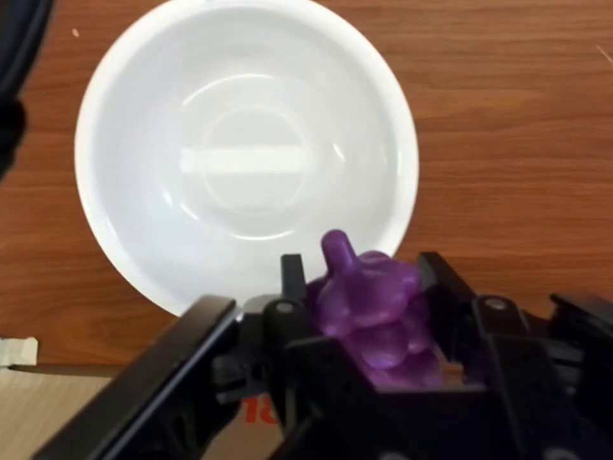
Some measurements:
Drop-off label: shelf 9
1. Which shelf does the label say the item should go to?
Shelf 9.
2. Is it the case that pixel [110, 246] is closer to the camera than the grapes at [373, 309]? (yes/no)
No.
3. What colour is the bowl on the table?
The bowl is white.
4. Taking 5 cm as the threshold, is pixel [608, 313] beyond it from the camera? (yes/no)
Yes.
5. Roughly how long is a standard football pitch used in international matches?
About 100 to 110 metres.
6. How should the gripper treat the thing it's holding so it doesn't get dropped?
Keep a steady, gentle grip on it and move slowly until it is over a place where it can be set down.
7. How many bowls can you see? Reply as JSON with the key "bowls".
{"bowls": 1}
